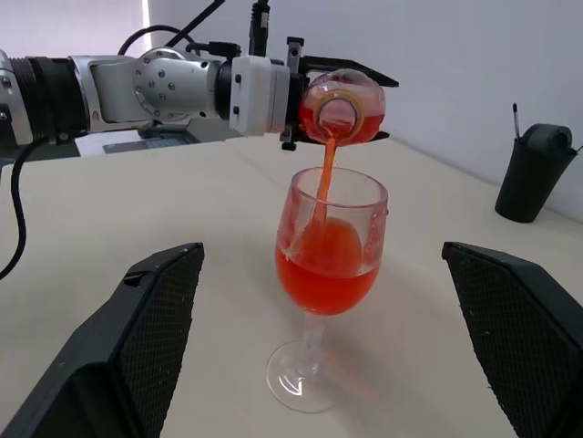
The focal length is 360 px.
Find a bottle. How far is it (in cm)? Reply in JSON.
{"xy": [342, 102], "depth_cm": 24.1}
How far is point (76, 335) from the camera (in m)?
0.06
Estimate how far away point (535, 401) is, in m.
0.07
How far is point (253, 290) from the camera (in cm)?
38.7
